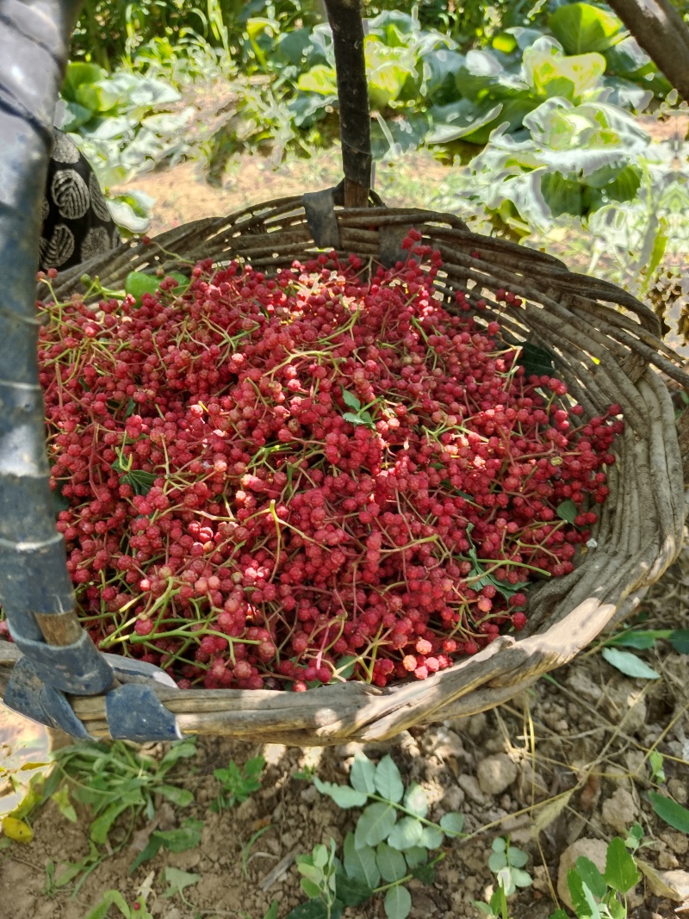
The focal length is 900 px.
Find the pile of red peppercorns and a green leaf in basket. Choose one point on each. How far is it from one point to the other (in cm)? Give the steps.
Pile of red peppercorns: at (311, 470), depth ~ 57.5 cm
Green leaf in basket: at (148, 283), depth ~ 69.5 cm
Gap across the image ~ 19.2 cm
Depth gap = 69.5 - 57.5 = 12.0 cm
Straight-line distance = sqrt(gap across the image**2 + depth gap**2) = sqrt(19.2**2 + 12.0**2) = 22.6 cm
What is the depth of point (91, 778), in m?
0.628
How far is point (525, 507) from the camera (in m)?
0.602
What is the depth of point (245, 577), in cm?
53.4
